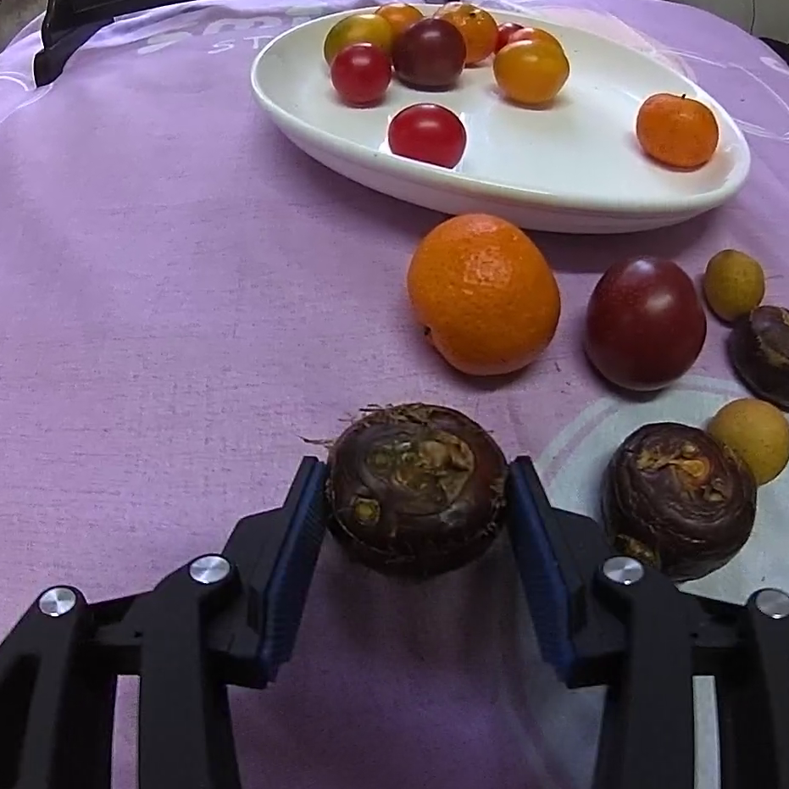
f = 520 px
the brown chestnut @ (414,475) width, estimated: 3.8cm
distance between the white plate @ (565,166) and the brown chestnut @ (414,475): 17.5cm
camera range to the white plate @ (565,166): 22.4cm
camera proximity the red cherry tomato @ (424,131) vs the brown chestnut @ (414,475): The brown chestnut
